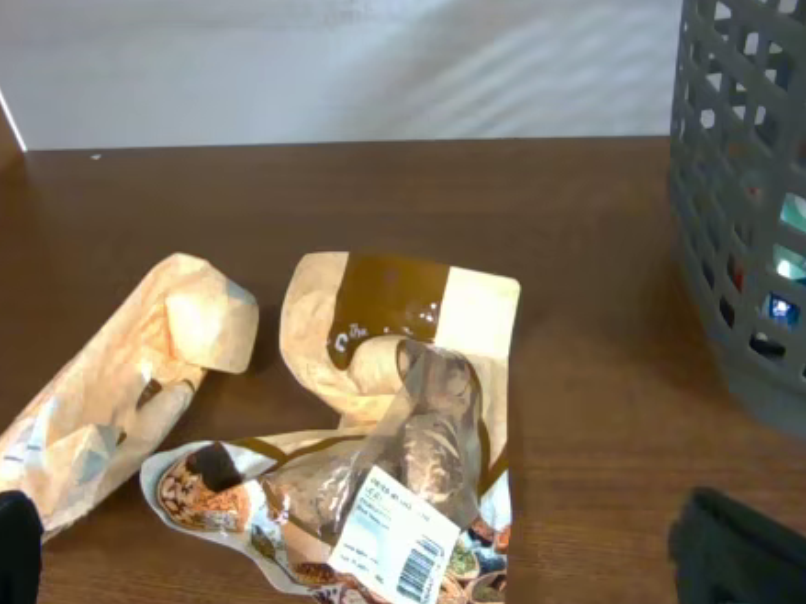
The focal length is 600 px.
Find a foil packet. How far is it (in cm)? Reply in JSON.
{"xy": [109, 432], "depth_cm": 25.4}
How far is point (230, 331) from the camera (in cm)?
33.7
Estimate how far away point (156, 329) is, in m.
0.34
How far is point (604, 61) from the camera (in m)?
0.54
